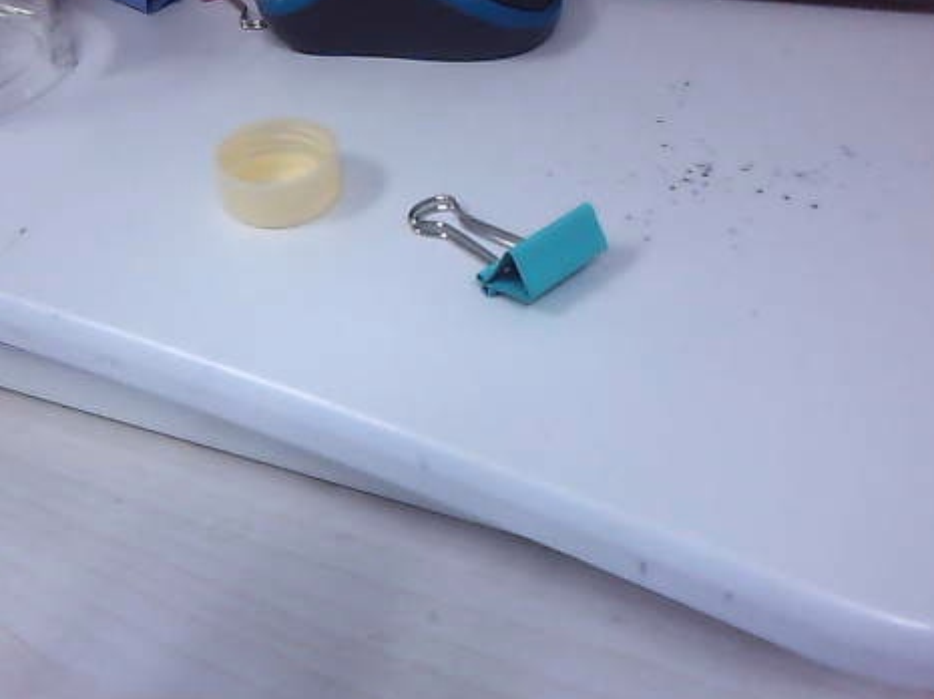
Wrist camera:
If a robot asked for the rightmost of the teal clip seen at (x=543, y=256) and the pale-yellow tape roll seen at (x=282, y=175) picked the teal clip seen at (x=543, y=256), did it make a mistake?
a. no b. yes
a
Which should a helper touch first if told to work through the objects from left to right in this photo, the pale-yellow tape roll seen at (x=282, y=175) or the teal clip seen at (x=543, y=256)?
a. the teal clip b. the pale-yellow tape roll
b
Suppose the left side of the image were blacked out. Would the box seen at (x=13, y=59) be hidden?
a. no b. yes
b
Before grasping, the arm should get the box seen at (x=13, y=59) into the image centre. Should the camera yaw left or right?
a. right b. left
b
